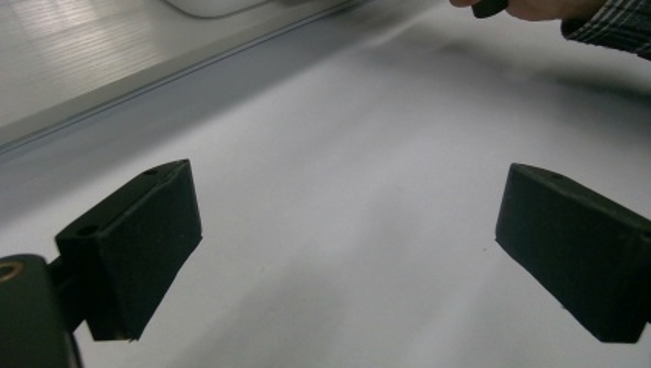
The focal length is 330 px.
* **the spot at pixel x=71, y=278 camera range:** 0.06 m.
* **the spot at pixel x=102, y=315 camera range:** 0.06 m.
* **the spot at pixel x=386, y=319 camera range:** 0.13 m.
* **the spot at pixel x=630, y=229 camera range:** 0.06 m.
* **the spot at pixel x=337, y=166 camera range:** 0.18 m.
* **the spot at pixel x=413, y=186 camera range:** 0.17 m.
